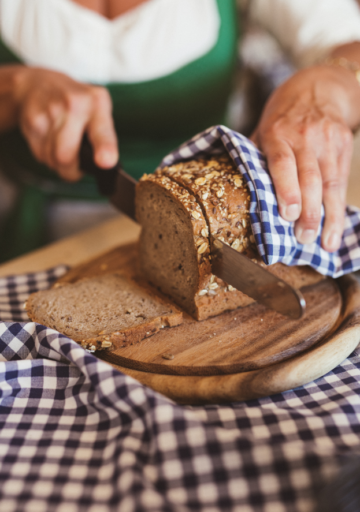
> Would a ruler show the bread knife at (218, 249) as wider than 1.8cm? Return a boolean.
true
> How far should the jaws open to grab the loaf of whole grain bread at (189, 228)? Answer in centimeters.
11.4
